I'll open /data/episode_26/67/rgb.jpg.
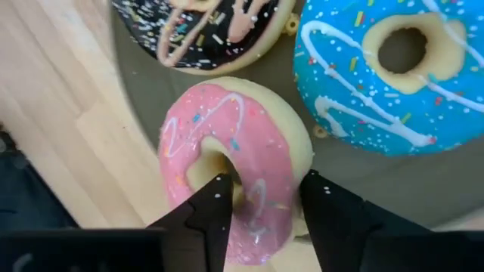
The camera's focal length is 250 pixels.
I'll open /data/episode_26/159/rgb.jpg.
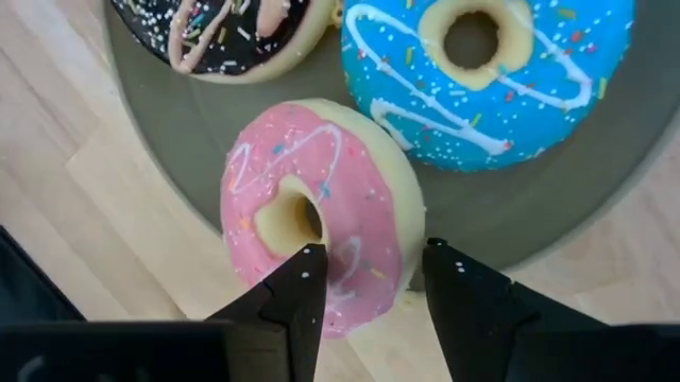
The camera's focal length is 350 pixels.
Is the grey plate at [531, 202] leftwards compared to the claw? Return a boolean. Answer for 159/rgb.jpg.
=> false
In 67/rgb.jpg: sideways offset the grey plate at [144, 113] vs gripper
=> 8.0 centimetres left to line up with the grey plate at [144, 113].
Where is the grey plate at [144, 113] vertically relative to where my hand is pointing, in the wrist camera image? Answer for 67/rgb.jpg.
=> That's 1.0 centimetres up, gripper frame.
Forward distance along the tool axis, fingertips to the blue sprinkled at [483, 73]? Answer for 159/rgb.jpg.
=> It's 1.5 centimetres.
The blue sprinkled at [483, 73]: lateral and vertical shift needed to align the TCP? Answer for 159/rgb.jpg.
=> Correction is 3.3 centimetres right and 5.3 centimetres up.
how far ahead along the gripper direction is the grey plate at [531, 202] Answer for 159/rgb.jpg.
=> 2.1 centimetres more.
